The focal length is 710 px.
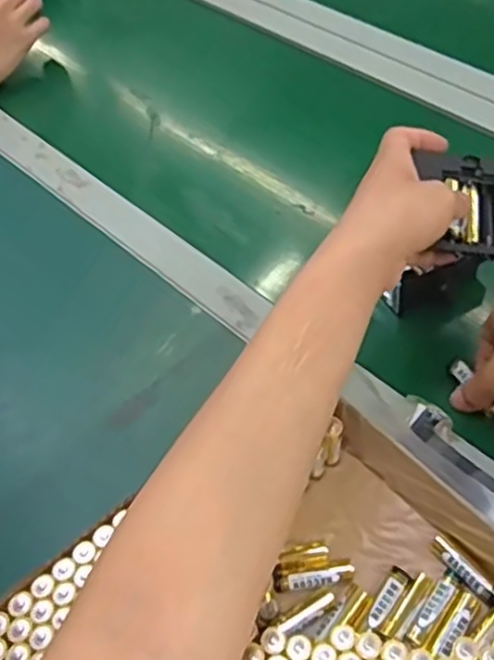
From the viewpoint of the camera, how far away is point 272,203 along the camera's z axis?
683 millimetres

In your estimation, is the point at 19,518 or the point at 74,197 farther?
the point at 74,197

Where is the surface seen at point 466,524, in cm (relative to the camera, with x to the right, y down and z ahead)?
(13.3, 11.7, 42.1)

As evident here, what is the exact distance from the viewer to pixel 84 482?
529 mm

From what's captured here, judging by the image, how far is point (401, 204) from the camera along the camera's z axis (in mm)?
442

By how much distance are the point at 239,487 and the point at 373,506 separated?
14.2cm

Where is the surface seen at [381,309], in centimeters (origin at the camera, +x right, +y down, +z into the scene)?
(11.0, -1.7, 57.1)

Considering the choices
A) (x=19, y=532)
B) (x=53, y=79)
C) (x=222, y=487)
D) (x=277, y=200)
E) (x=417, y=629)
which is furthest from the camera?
(x=53, y=79)

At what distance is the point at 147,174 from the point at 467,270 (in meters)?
0.35

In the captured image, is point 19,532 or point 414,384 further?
point 414,384

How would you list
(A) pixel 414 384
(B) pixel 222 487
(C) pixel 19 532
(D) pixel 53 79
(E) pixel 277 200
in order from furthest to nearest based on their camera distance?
(D) pixel 53 79 → (E) pixel 277 200 → (A) pixel 414 384 → (C) pixel 19 532 → (B) pixel 222 487

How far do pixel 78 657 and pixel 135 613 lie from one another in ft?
0.10

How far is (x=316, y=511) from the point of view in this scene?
47.4cm

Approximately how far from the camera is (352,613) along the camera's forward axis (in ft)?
1.38

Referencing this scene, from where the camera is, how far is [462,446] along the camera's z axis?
48.9cm

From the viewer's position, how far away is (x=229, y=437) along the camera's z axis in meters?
0.38

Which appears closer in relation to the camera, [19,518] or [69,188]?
[19,518]

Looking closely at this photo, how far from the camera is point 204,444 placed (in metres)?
0.38

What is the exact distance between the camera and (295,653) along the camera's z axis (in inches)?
14.92

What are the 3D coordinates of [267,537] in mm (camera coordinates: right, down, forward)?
(11, 107, 369)

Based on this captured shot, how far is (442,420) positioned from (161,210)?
35.7 centimetres

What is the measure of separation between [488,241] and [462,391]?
0.11m

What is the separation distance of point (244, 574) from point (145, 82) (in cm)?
94.4
